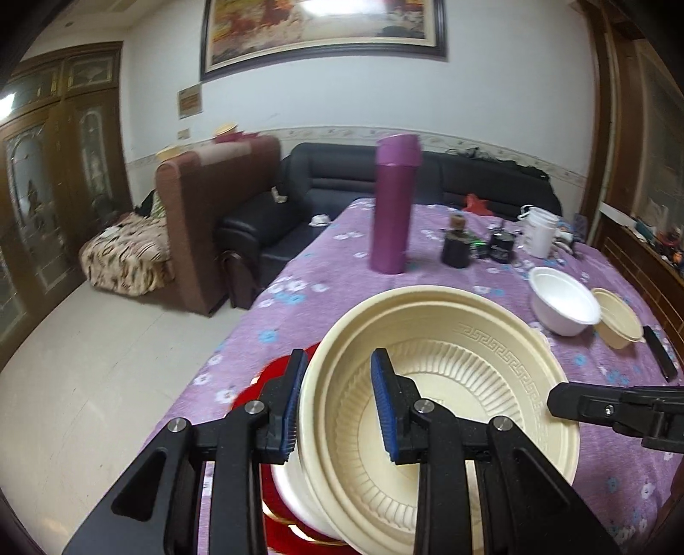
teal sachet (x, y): not in view
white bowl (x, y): x=564, y=305
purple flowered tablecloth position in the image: x=325, y=290
